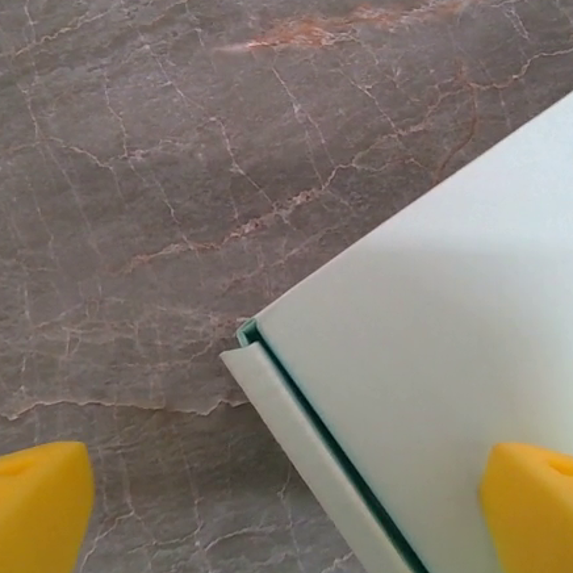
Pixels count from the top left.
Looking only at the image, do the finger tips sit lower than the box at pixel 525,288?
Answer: yes
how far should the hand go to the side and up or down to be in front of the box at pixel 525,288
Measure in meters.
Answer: 0.046 right, 0.026 up
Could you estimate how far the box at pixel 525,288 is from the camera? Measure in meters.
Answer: 0.101
